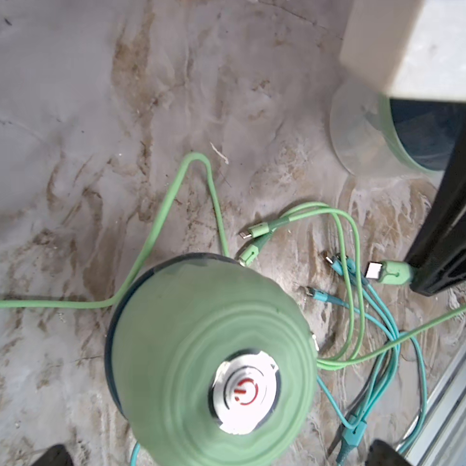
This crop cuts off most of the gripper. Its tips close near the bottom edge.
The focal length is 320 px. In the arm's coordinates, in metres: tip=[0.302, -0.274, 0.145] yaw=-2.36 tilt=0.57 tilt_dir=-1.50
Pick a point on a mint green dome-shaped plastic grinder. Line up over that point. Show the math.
Mint green dome-shaped plastic grinder: pixel (210, 343)
Where the gripper would land: (201, 433)
Offset right in the image ≈ 0.003 m
Offset up in the image ≈ 0.028 m
Image right, in the arm's axes = (cos(yaw), sin(yaw)) = (cos(-2.36), sin(-2.36)) = (-0.710, -0.704)
Image up, in the arm's axes = (-sin(yaw), cos(yaw)) = (0.704, -0.710)
Move = offset right · image right + offset up · image up = 0.003 · (-0.710, -0.704) + 0.028 · (0.704, -0.710) = (0.018, -0.022) m
Goal = tip + move = (0.302, -0.274) + (0.018, -0.022) = (0.320, -0.296) m
Length of the move = √(0.018² + (-0.022)²) = 0.028 m
Already lined up (within 0.02 m)? 0.028 ≥ 0.02, so no
